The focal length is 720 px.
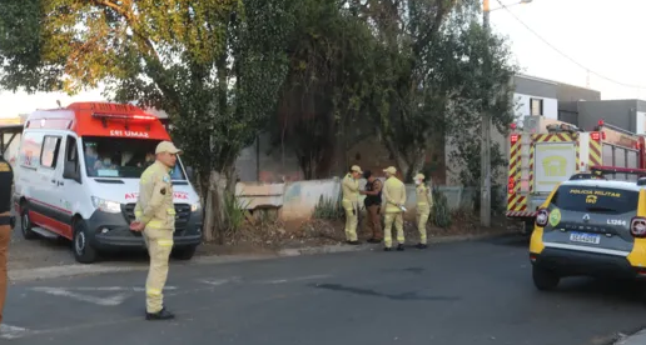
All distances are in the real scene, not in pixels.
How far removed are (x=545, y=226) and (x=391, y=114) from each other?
1147cm

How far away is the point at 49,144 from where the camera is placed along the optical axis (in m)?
14.0

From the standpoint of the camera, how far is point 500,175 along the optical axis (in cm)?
2402

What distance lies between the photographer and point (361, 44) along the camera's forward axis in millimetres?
18672

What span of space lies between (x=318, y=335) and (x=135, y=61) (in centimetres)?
838

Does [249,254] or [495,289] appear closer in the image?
[495,289]

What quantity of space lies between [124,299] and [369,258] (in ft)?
20.4

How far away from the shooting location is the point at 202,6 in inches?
563

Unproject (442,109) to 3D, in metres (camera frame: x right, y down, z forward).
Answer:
(3.50, -1.85, 20.94)

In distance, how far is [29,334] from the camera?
7339mm

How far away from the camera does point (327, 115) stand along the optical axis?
72.0 ft

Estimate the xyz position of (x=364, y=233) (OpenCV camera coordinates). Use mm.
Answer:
(1104, 1594, 18856)

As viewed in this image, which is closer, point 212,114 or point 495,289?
point 495,289

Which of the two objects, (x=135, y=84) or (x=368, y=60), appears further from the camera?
(x=368, y=60)

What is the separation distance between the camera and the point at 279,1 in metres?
14.8

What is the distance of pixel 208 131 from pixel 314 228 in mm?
4488

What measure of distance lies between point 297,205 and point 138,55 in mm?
5902

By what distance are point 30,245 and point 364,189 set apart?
25.4 ft

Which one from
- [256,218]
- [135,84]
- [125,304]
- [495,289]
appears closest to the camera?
[125,304]

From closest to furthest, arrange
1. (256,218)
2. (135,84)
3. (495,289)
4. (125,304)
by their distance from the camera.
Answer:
(125,304) → (495,289) → (135,84) → (256,218)

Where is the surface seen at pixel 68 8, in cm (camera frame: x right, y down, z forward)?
(-505, -327, 1467)

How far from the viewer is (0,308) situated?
23.7 feet

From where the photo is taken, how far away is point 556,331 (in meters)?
7.94
